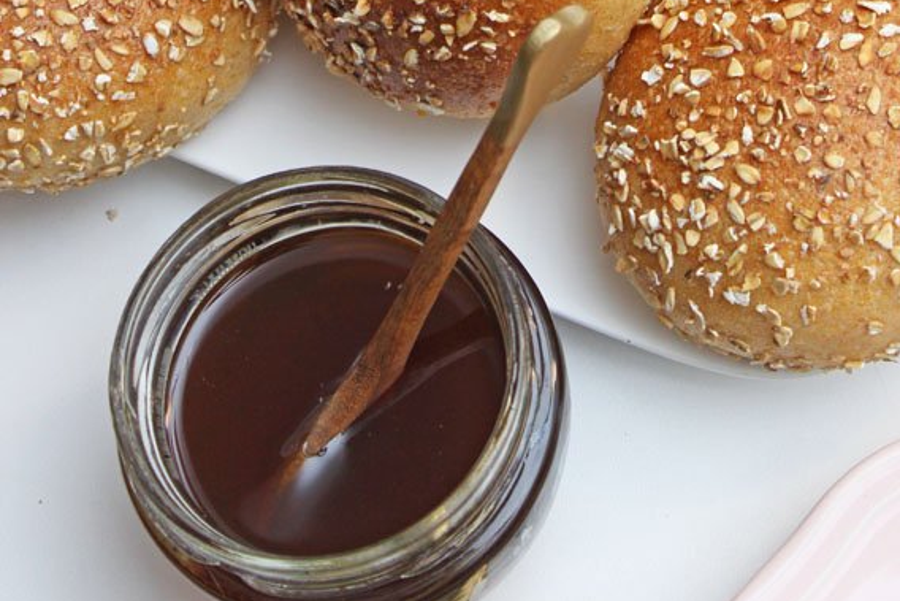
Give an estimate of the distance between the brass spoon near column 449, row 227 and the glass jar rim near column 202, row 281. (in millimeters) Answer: 68 millimeters
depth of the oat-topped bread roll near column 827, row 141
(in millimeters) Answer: 543 millimeters
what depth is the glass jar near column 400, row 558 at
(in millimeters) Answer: 518 millimeters
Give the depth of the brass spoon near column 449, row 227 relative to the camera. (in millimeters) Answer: 507 millimeters
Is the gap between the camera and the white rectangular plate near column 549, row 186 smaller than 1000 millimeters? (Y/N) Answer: Y
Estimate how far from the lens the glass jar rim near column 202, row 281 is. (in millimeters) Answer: 553 millimeters
